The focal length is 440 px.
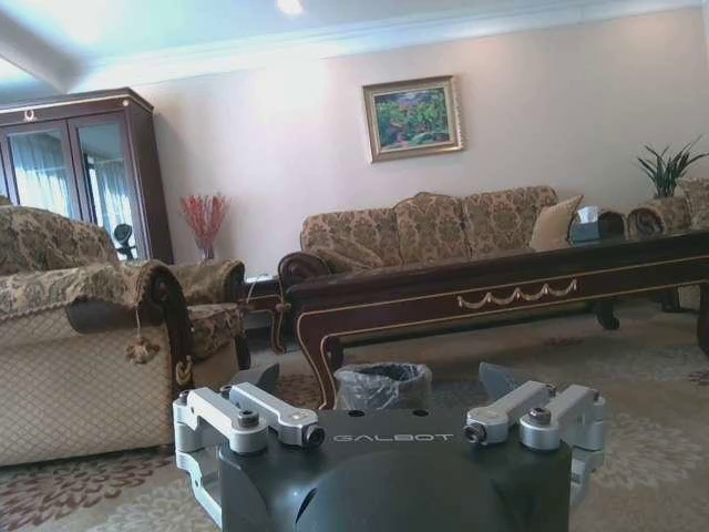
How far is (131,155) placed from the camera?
3212 mm

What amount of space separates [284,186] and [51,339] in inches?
98.73

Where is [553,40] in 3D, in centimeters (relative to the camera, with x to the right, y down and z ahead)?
(165.8, -195.6, 363.1)

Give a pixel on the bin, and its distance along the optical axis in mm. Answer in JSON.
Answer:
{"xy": [383, 385], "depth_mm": 1065}

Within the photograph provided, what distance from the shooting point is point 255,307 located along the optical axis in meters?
2.844

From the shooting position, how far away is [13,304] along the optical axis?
1.265 metres

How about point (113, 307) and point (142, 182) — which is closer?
point (113, 307)

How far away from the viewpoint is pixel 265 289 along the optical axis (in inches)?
112.34

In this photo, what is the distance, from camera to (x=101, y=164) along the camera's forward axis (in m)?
3.250

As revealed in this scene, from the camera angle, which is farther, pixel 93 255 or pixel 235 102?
pixel 235 102

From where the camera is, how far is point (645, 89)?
3642 mm

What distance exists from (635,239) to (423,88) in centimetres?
250.1

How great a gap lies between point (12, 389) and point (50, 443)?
214 mm

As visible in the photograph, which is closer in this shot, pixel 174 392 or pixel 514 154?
pixel 174 392

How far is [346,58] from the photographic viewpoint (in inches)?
142.63

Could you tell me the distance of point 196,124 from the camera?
3.622m

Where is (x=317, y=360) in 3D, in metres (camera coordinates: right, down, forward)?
(-0.141, 0.320, 1.588)

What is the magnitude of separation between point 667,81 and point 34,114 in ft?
16.522
